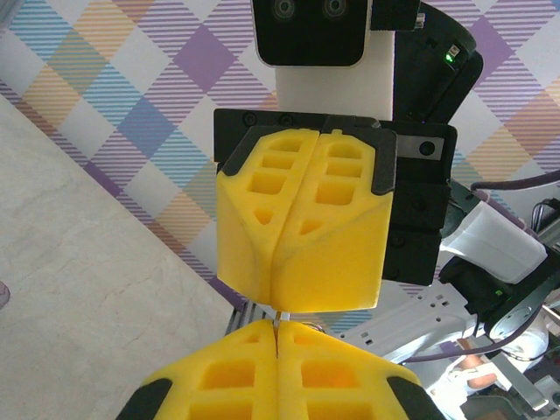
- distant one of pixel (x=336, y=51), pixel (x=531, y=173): pixel (x=531, y=173)
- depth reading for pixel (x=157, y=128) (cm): 67.9
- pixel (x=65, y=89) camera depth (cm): 67.0
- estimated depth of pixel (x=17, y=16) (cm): 64.2
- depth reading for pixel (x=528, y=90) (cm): 61.0
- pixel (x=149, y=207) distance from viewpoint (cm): 71.7
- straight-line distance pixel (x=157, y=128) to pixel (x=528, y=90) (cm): 69.2
